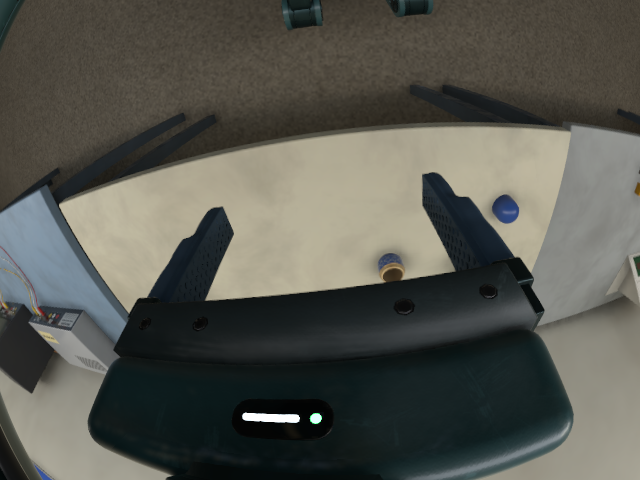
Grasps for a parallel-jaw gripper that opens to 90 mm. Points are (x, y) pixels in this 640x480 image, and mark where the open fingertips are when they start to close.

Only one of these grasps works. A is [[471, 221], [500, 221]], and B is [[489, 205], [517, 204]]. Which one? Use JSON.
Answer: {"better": "B", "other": "finger_hits_object"}

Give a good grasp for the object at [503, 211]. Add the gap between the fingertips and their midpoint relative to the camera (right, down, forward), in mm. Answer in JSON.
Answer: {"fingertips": [[490, 220], [516, 193]], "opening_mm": 64, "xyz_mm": [302, -54, 390]}

